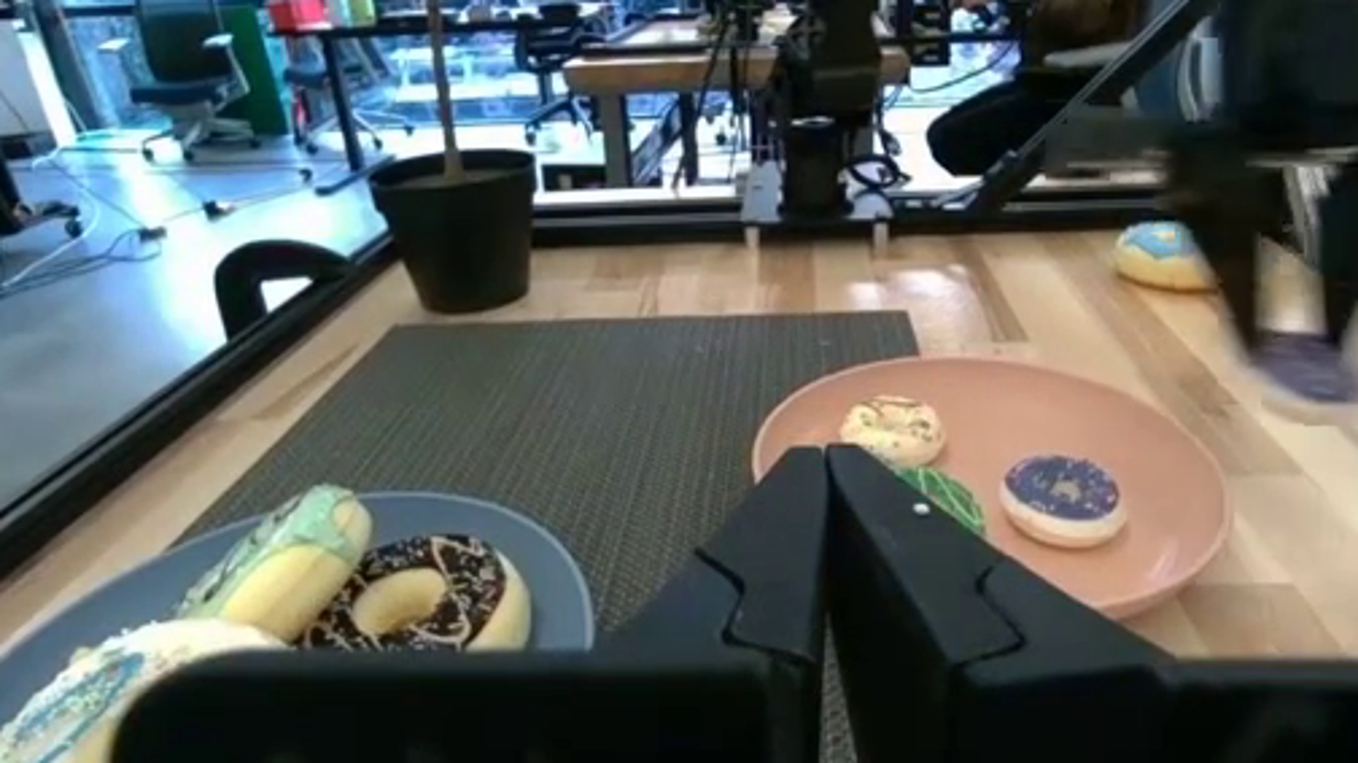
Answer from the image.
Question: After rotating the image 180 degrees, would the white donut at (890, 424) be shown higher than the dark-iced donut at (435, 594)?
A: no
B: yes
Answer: A

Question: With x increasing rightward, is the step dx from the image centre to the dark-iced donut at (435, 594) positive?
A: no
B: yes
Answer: A

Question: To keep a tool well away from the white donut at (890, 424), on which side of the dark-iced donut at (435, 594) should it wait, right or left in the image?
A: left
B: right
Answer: A

